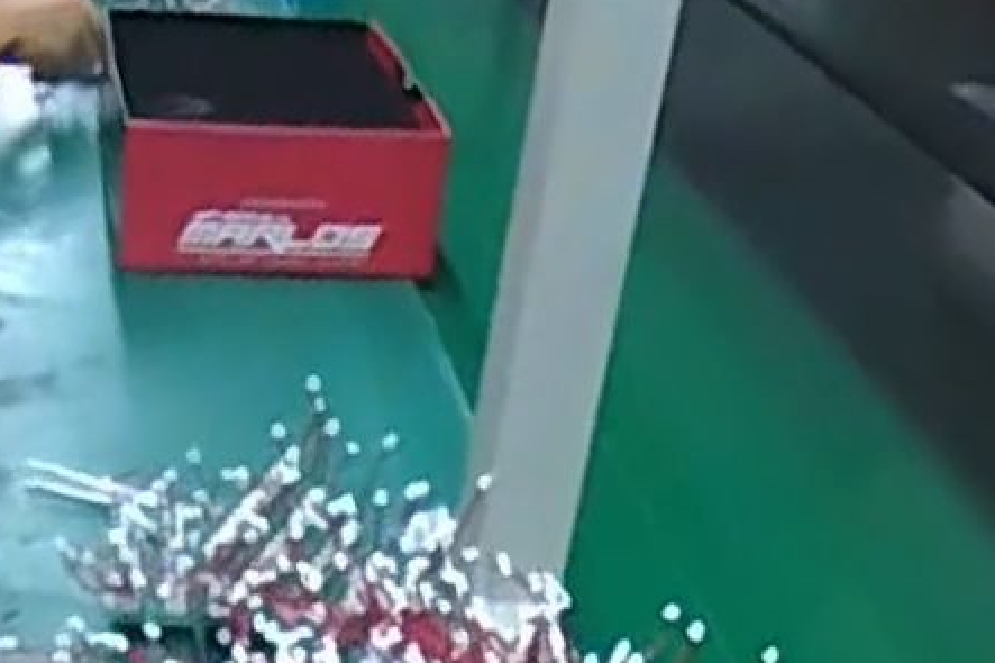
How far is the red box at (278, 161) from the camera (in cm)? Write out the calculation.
Endpoints: (107, 148), (450, 148)
True size ≈ 21.9 cm
Apparent size = 450 − 107 = 343 px
Focal length ≈ 1780 px
Distance = focal length × true size / apparent size = 1780 × 21.9 / 343 = 113.7 cm
